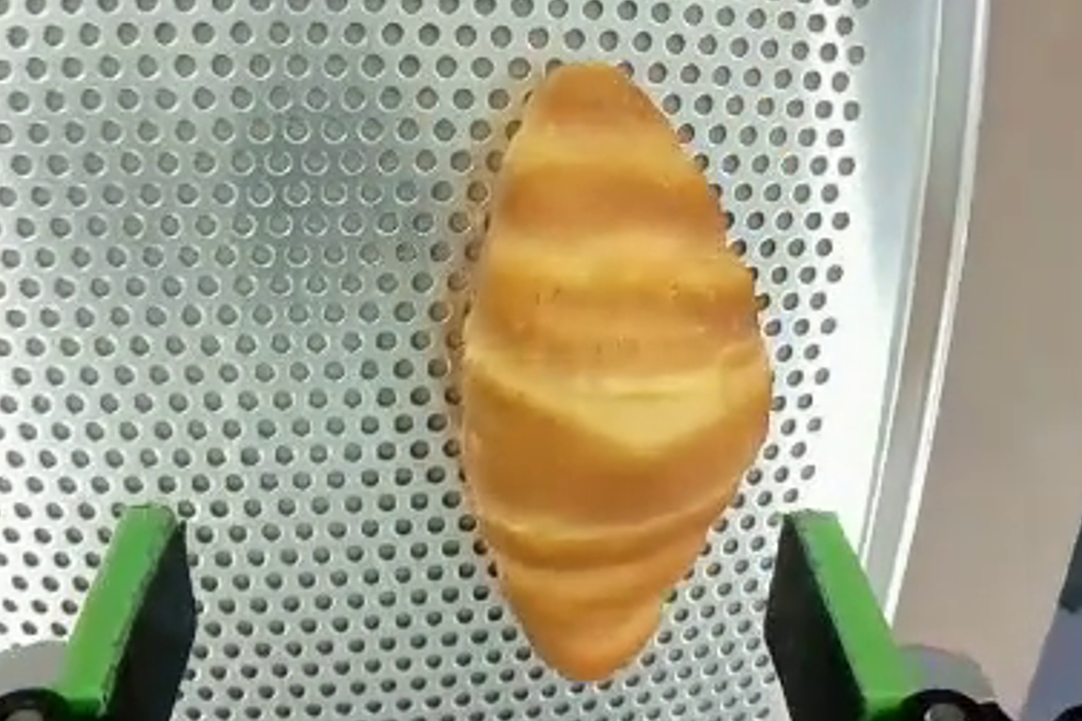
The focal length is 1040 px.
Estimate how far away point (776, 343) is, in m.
0.26
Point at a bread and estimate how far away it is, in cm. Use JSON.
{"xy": [607, 354], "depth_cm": 19.8}
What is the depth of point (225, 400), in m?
0.23
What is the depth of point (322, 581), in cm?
24.8
